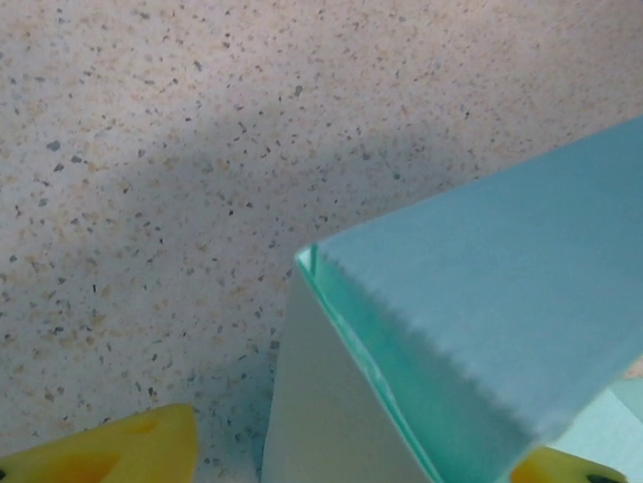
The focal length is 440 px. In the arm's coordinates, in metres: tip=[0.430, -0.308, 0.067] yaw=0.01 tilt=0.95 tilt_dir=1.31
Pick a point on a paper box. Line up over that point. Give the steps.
Paper box: pixel (383, 433)
Where the gripper would land: (291, 427)
Error right in the picture ≈ 0.001 m
Error up in the picture ≈ -0.003 m
Picture right, in the arm's axes = (cos(yaw), sin(yaw)) = (cos(0.01), sin(0.01)) = (1.000, 0.010)
Picture up, in the arm's axes = (-sin(yaw), cos(yaw)) = (-0.010, 1.000)
Move = error right × picture right + error up × picture up = 0.001 × (1.000, 0.010) + (-0.003) × (-0.010, 1.000) = (0.001, -0.003) m
New position = tip + move = (0.430, -0.308) + (0.001, -0.003) = (0.431, -0.311) m
Length of the move = √(0.001² + (-0.003)²) = 0.003 m
Lined up to begin with (within 0.02 m)? 0.003 < 0.02, so yes
